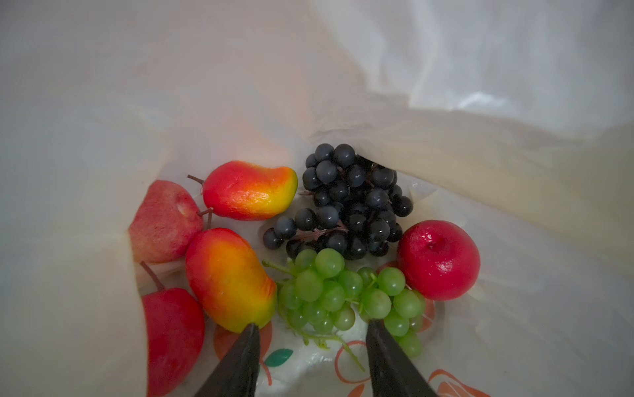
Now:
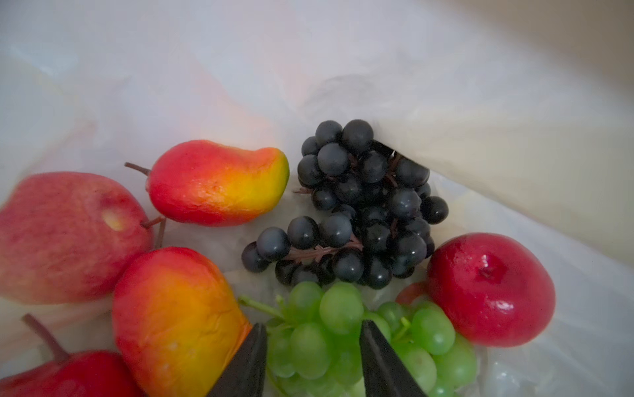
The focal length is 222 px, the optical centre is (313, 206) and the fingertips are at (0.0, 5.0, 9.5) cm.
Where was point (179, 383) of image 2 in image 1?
[230, 303]
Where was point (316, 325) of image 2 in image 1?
[312, 270]
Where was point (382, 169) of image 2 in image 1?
[362, 177]
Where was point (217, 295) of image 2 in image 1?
[249, 256]
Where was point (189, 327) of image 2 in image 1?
[234, 272]
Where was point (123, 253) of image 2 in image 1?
[190, 230]
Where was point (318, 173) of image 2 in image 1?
[317, 180]
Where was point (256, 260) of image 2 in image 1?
[273, 240]
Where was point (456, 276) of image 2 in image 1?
[411, 248]
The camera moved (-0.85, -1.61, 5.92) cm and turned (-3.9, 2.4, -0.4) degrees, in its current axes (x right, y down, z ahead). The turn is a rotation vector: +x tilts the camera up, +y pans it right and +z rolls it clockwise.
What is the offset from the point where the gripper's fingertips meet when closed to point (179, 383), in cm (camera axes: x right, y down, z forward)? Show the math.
Match in image 1: (230, 303)
Lens distortion: small
With the camera's turn undone = (230, 303) rotated by (3.9, -2.4, 0.4) degrees = (221, 286)
Disparity in y = 286 − 383 = -97 px
Pixels from centre = 286 − 206 = 80 px
Depth = (focal length × move down − pixels from centre × move ahead) ÷ disparity = (222 × (-1.61) − 80 × 5.92) ÷ (-97) = (-357.42 − 473.6) ÷ (-97) = -831.02 ÷ (-97) = 8.6 cm
Right of the camera ≈ -5.2 cm
Down from the camera ≈ 6.4 cm
Offset = (right, down, depth) − fingertips = (-5.2, 6.4, 8.6) − (0.0, 5.0, 9.5) = (-5.2, 1.4, -0.9) cm
Is that point where the fingertips would close? no
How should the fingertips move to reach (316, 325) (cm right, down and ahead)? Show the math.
Match in image 1: (312, 270)
Lens distortion: small
With the camera's turn undone = (312, 270) rotated by (3.9, -2.4, 0.4) degrees = (302, 254)
Disparity in y = 254 − 325 = -71 px
Pixels from centre = 254 − 206 = 48 px
Depth = (focal length × move down − pixels from centre × move ahead) ÷ disparity = (222 × (-1.61) − 48 × 5.92) ÷ (-71) = (-357.42 − 284.16) ÷ (-71) = -641.58 ÷ (-71) = 9.0 cm
Right of the camera ≈ 0.1 cm
Down from the camera ≈ 4.5 cm
Offset = (right, down, depth) − fingertips = (0.1, 4.5, 9.0) − (0.0, 5.0, 9.5) = (0.1, -0.5, -0.5) cm
Is that point where the fingertips would close? yes
